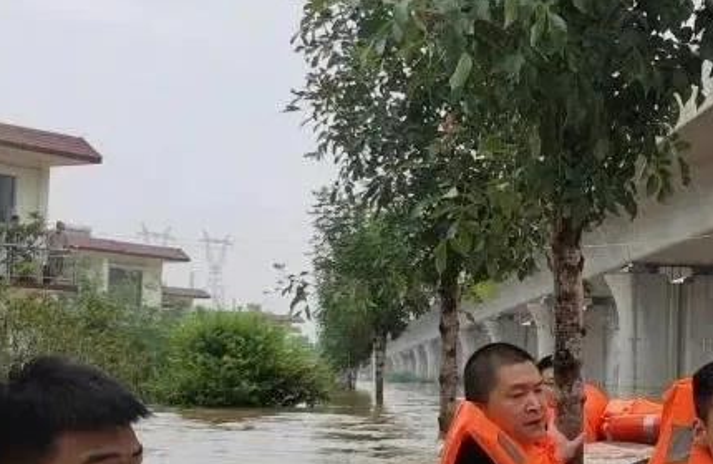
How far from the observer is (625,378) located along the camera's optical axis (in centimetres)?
3097

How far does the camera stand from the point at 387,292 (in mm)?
14842

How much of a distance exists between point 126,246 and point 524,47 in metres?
37.6

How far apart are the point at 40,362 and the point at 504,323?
2024 inches

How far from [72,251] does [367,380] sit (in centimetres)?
4718

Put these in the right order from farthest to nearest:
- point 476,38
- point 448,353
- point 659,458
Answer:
point 448,353 > point 476,38 > point 659,458

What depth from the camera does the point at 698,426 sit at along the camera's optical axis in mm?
5324

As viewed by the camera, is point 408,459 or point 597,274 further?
point 597,274

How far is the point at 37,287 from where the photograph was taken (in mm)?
26848

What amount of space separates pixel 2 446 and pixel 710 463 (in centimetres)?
300

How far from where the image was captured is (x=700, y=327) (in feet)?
100

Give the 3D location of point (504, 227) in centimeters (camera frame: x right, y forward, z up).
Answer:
(91, 810, 3)

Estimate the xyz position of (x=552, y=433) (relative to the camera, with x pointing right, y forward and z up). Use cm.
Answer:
(110, 736, -113)

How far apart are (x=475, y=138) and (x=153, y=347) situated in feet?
65.5

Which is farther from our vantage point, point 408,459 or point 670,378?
point 670,378

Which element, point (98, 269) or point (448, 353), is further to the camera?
point (98, 269)

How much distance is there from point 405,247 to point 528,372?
5.52 metres

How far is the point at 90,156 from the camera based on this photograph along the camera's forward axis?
30.9 m

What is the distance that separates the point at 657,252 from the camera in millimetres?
27726

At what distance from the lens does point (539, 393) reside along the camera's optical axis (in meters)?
6.79

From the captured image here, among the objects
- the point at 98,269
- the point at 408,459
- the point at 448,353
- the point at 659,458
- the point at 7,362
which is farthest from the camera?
the point at 98,269

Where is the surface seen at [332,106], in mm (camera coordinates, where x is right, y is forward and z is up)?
(-225, 13086, 1215)

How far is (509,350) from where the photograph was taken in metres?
6.85
